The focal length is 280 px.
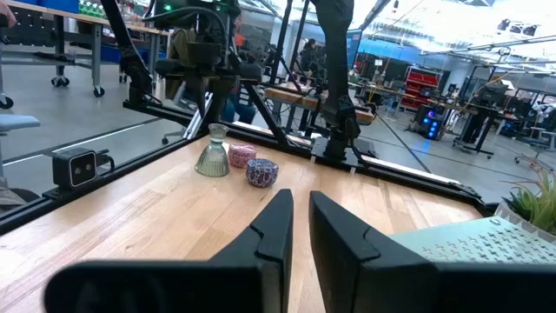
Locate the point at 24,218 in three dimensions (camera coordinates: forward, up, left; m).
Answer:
(0.322, -0.071, 0.290)

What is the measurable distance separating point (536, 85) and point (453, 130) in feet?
4.138

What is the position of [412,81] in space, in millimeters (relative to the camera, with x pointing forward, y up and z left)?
(4618, 1241, -2240)

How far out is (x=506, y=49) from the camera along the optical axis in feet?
13.994

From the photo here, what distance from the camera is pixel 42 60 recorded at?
3.183 meters

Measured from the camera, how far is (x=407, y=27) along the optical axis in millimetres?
4444

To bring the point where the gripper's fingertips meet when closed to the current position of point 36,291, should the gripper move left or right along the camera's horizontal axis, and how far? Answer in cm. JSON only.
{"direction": "left", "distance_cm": 22.4}

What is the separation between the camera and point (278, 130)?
2.558 ft

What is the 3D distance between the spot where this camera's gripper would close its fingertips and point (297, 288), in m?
0.249

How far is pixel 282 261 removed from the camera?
0.204 ft

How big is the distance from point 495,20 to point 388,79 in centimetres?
166.7

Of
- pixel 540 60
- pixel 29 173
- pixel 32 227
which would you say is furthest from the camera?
pixel 540 60

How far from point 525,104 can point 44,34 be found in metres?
6.609

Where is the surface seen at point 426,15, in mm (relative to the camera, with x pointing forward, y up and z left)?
(4328, 2190, -2323)

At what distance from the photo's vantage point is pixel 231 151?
0.611 meters

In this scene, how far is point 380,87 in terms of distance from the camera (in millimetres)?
4623

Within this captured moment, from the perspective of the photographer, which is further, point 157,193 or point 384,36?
point 384,36

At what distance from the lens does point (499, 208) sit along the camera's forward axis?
37.6 cm

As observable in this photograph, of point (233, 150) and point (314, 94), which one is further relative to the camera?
point (314, 94)

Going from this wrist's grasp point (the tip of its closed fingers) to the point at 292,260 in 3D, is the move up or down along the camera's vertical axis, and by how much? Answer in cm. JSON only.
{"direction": "down", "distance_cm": 11.5}

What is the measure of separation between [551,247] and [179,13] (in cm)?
56.1

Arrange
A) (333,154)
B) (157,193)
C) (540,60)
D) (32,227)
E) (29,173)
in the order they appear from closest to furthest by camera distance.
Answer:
(32,227), (157,193), (333,154), (29,173), (540,60)

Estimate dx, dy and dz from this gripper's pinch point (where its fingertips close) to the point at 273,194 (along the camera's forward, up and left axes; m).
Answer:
(0.415, -0.051, 0.016)

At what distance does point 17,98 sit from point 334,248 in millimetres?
3910

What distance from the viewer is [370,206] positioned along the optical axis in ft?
1.867

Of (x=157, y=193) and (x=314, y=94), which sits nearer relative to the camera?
(x=157, y=193)

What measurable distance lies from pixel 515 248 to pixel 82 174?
1.637 ft
